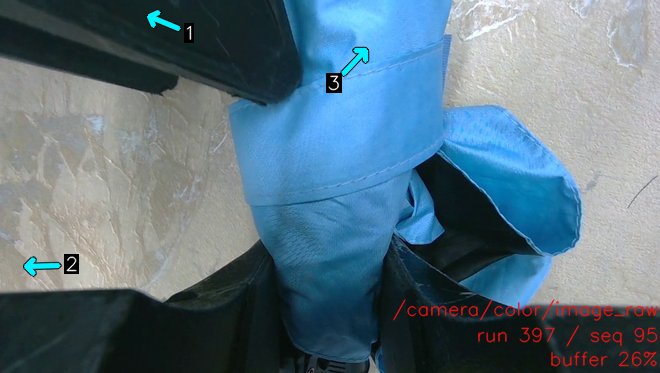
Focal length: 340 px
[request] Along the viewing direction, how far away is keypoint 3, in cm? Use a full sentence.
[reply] The distance between the lens and keypoint 3 is 8.1 cm.
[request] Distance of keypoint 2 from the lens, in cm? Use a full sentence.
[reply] The distance between the lens and keypoint 2 is 17.5 cm.
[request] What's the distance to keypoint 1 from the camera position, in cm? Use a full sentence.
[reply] Keypoint 1 appears at a camera distance of 5.1 cm.
